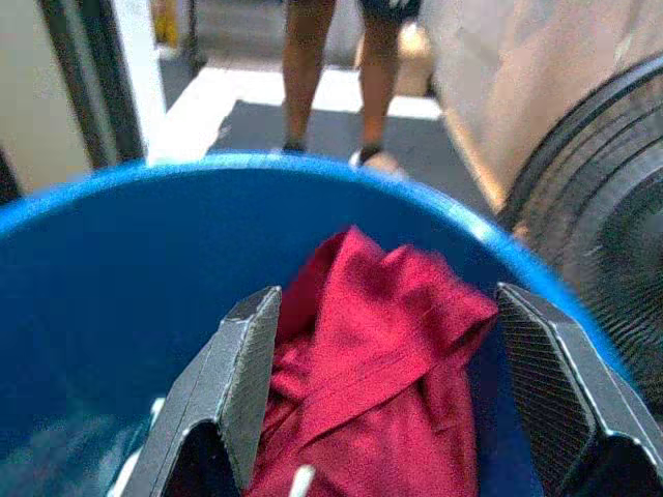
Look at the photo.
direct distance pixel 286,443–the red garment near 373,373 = 56 mm
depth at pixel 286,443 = 214 mm
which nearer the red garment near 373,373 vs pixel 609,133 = the red garment near 373,373
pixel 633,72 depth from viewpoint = 299 mm
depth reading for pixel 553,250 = 354 mm
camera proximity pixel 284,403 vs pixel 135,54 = pixel 284,403
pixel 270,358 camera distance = 99 mm
